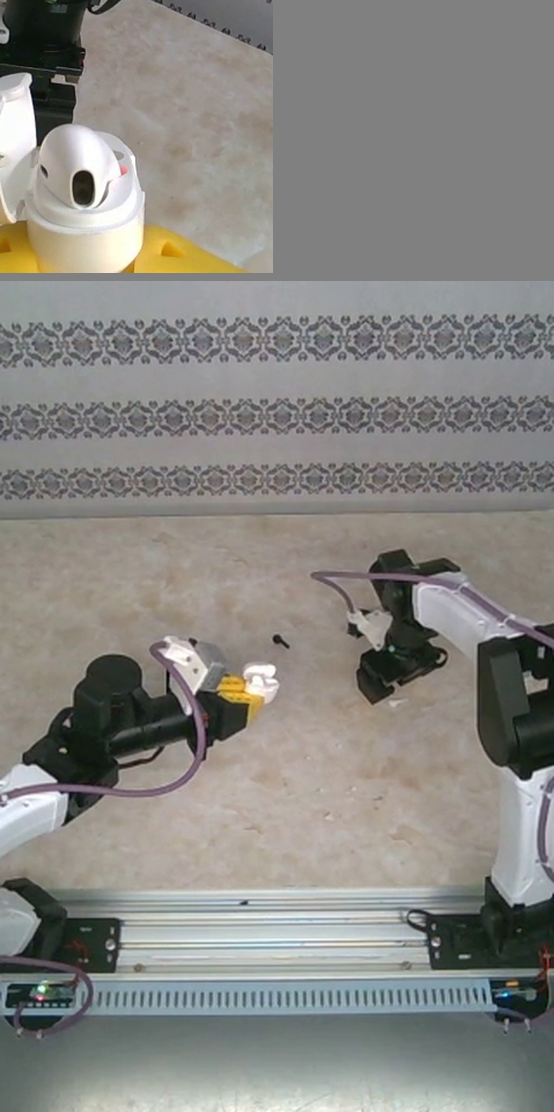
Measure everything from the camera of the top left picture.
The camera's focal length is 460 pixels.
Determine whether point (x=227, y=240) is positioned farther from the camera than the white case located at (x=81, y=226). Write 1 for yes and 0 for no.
1

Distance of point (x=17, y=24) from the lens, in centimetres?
About 29.9 centimetres

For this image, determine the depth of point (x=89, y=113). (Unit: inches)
About 18.0 inches

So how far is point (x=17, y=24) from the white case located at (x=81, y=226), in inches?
About 10.0 inches

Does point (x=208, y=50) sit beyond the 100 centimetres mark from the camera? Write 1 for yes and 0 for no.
0

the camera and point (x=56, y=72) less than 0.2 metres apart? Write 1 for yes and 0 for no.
0

